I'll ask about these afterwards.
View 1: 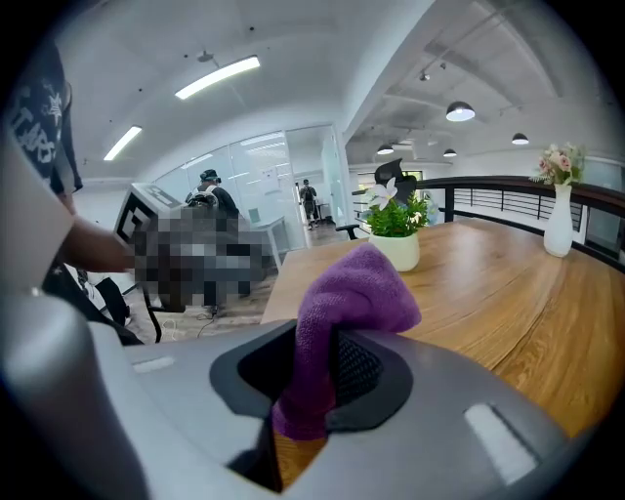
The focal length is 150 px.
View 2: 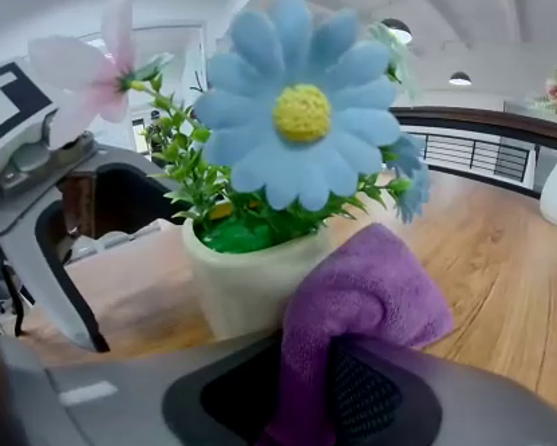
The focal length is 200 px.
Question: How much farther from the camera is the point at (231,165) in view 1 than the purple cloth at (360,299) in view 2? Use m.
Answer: 2.40

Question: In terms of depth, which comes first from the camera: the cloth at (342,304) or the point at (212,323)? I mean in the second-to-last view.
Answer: cloth at (342,304)

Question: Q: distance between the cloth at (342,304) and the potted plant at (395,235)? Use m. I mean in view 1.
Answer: 0.29

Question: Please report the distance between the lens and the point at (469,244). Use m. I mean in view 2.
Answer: 0.19

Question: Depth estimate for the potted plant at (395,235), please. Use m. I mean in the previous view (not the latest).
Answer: 0.32

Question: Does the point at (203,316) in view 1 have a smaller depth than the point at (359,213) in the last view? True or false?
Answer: False.

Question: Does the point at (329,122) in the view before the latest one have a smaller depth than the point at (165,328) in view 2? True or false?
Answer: False.

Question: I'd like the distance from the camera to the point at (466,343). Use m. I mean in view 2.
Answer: 0.09

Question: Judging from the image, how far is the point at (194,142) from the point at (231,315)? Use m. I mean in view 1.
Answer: 3.55

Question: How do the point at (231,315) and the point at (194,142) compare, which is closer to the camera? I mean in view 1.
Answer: point at (231,315)

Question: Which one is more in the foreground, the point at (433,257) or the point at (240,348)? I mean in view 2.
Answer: point at (240,348)

